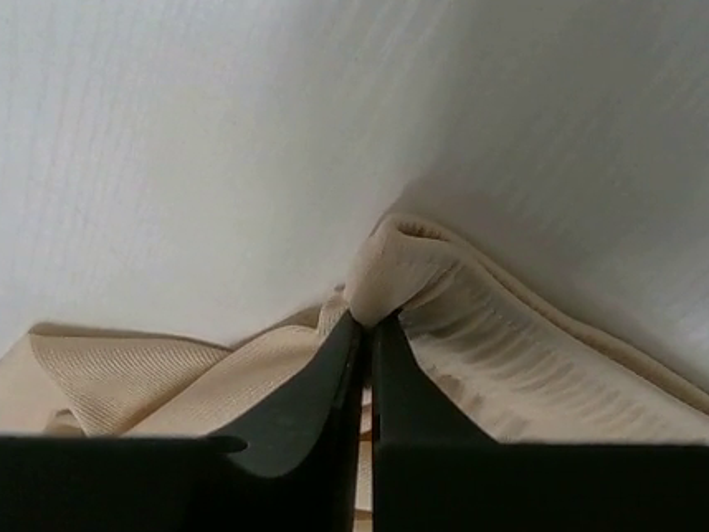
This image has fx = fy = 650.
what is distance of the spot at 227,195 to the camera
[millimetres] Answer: 141 mm
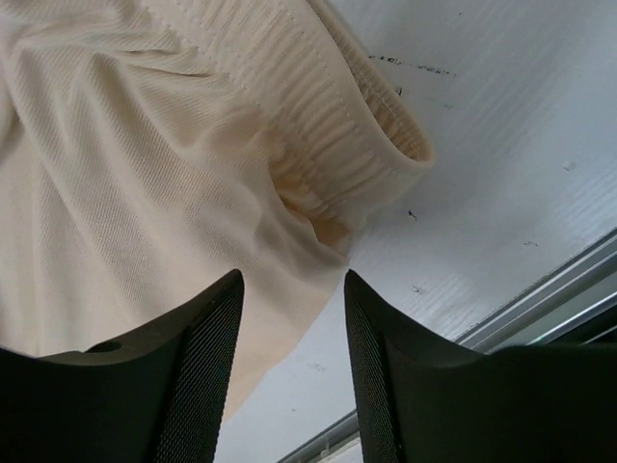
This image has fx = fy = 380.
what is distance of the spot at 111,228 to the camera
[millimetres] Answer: 158 mm
